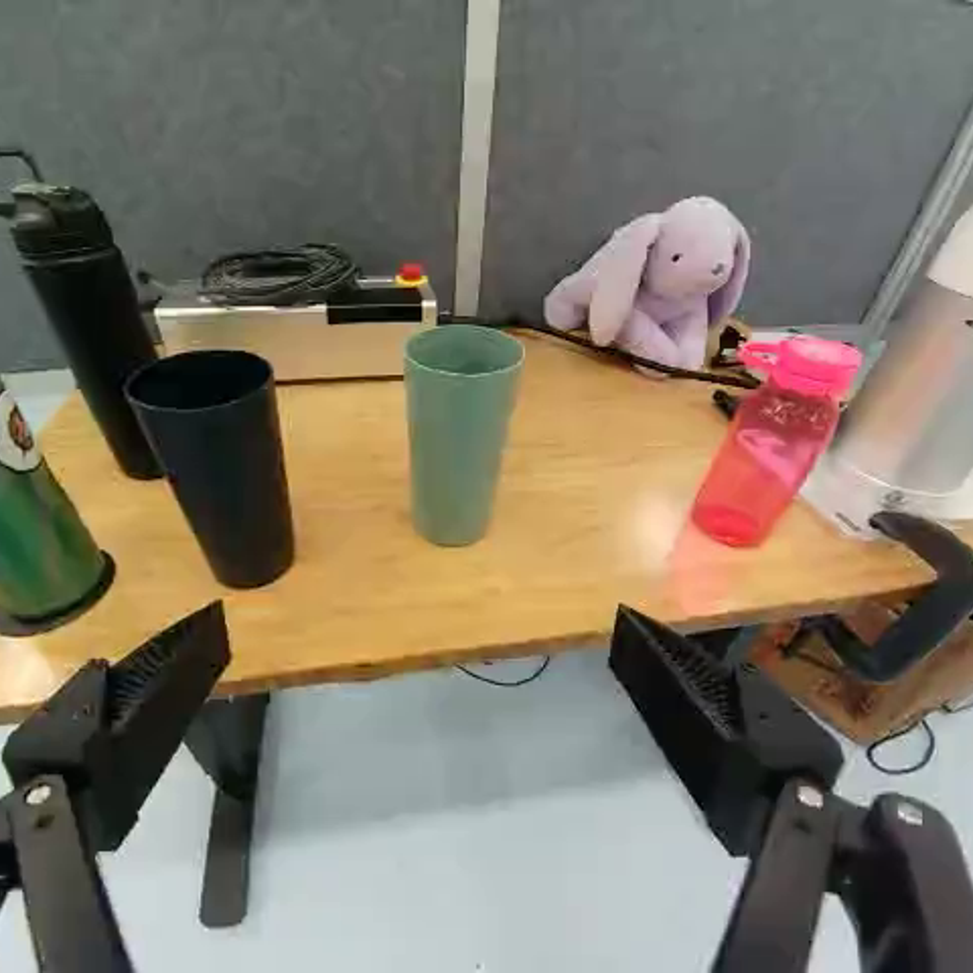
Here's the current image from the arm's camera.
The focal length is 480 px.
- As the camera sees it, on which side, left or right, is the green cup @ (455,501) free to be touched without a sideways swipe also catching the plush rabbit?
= left
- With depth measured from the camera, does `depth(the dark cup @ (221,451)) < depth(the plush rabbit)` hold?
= yes
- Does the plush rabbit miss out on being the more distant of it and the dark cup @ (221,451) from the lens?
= no
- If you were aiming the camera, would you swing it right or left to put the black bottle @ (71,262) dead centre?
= left
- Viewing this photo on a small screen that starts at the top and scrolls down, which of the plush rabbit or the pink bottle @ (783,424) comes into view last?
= the pink bottle
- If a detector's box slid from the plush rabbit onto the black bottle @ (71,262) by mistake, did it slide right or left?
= left
